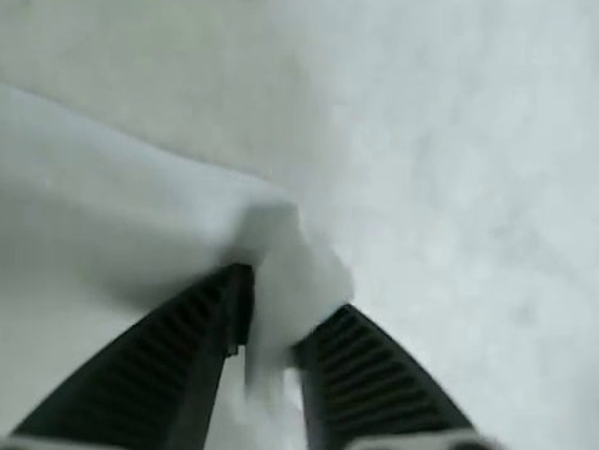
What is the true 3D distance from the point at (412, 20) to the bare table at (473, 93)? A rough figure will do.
18 millimetres

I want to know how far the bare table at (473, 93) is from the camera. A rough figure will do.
107 millimetres

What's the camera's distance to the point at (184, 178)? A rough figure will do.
116 millimetres

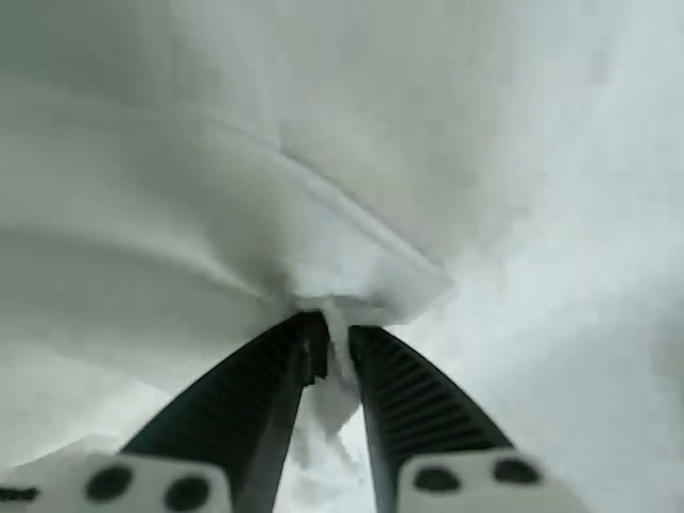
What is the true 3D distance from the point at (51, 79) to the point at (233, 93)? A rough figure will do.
39 millimetres

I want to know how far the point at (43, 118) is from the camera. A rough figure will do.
106 millimetres

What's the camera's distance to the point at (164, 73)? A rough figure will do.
103 millimetres

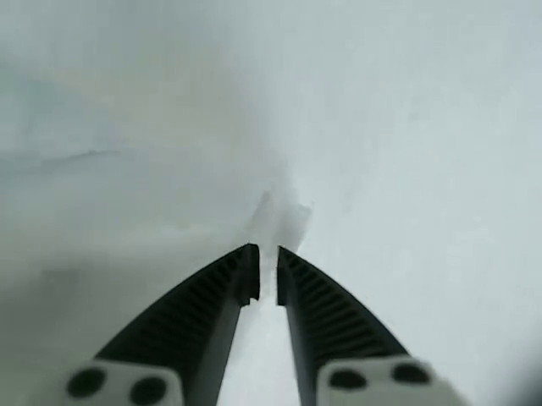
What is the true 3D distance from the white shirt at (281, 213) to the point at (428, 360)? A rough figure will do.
93 millimetres

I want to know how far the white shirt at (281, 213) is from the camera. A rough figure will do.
158 millimetres

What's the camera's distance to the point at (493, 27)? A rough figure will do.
161 millimetres

